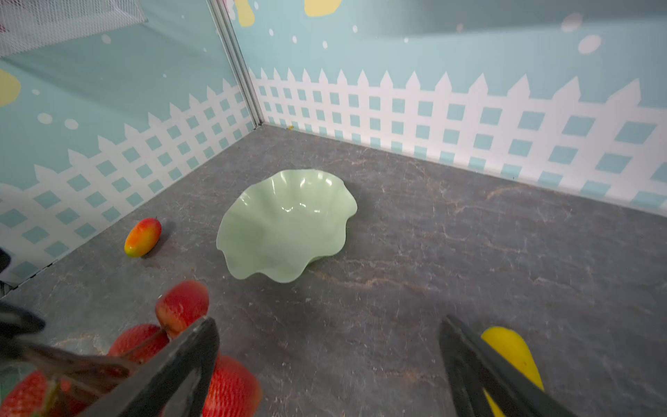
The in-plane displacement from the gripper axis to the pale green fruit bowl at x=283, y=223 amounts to 8cm to the left and 15cm down.
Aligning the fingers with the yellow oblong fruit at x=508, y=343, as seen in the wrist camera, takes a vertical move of 13cm down.
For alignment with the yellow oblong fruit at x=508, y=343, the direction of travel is right.
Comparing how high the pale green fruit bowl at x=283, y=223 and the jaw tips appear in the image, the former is higher.
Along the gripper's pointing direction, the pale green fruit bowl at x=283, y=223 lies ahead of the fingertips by 32cm.
